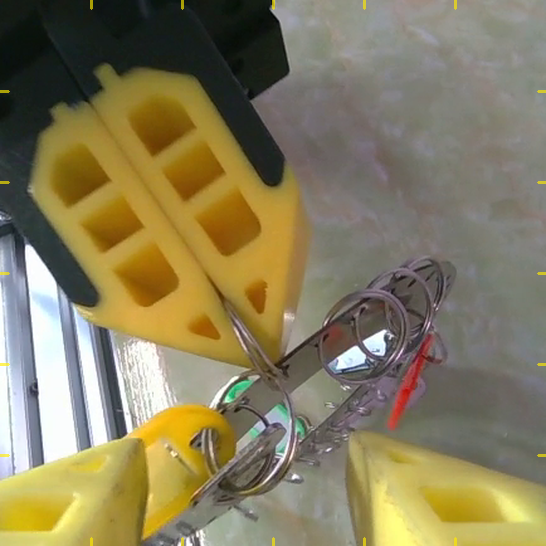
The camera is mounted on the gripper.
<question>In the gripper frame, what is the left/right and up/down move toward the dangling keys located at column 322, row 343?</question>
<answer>right by 1.7 centimetres and up by 1.1 centimetres</answer>
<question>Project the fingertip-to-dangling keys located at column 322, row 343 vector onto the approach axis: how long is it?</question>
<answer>2.4 centimetres</answer>
